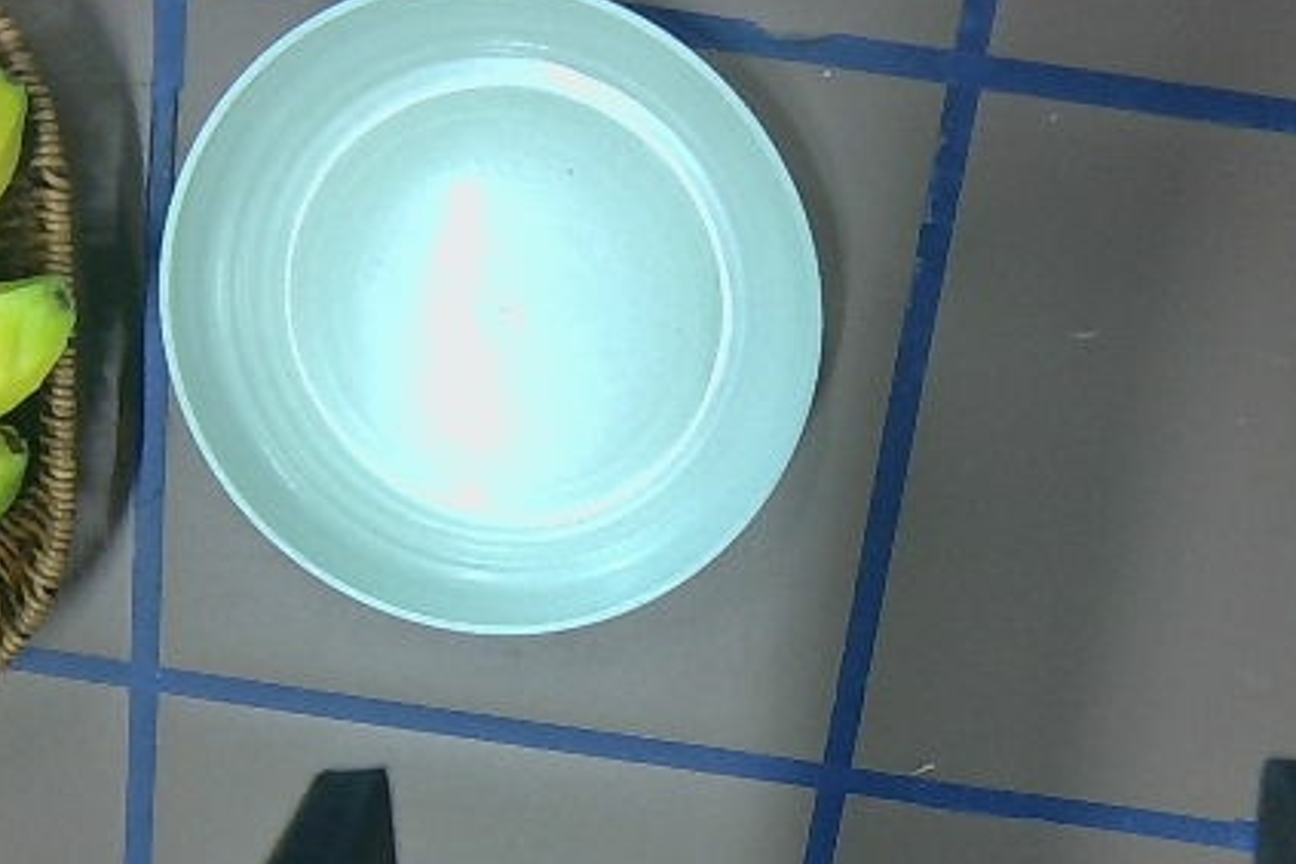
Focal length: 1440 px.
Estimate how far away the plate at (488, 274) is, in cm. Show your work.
True size ≈ 19.6 cm
Edges: (160, 304), (819, 304)
Size in pixels = 819 - 160 = 659 px
Distance = focal length * true size / size in pixels = 1440 * 19.6 / 659 = 42.8 cm
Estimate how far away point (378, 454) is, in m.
0.46
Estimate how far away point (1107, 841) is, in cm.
49.3
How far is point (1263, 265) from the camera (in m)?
0.44
